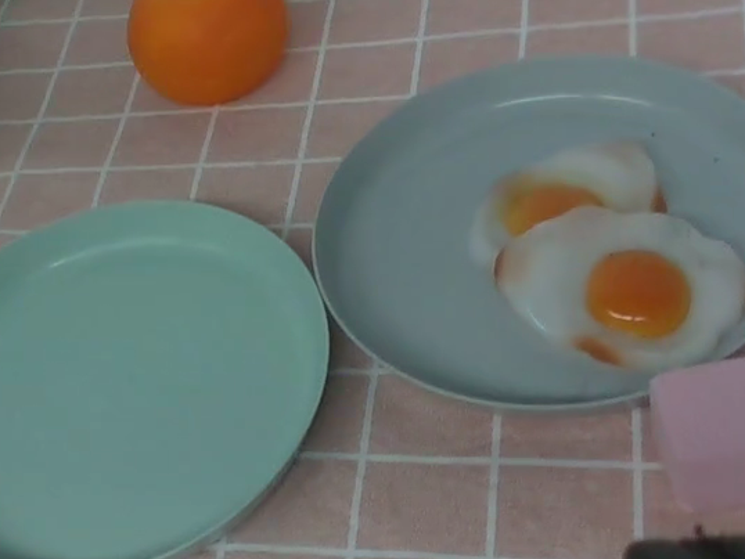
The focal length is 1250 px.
Question: Work out which of the pink cube at (x=723, y=436) and the egg at (x=625, y=284) is closer to the camera.
Answer: The pink cube, by the look of it.

Question: What gripper opening do I need for the egg at (x=625, y=284) (cm)?
Answer: 8.6 centimeters, roughly.

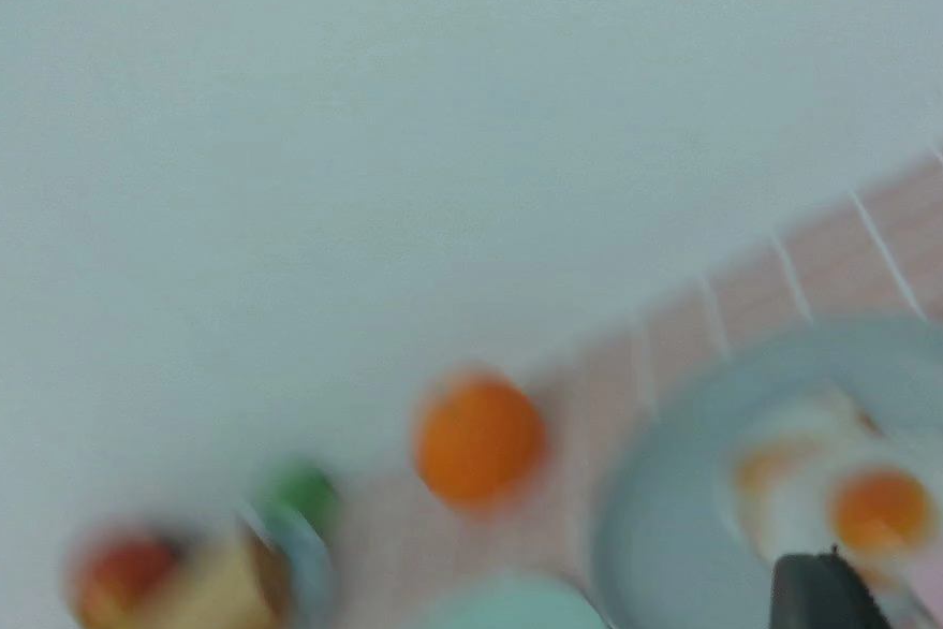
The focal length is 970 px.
Question: Work out which of the orange at (x=483, y=434) and the egg at (x=887, y=493) is closer to the camera.
Answer: The egg, by the look of it.

Question: What gripper opening do I need for the orange at (x=483, y=434) (cm)?
Answer: 7.4 centimeters, roughly.

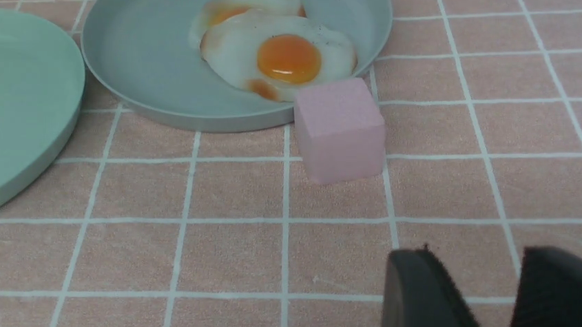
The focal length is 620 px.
Question: What gripper opening do I need for the pink cube at (x=340, y=122) (cm)?
Answer: 4.1 centimeters, roughly.

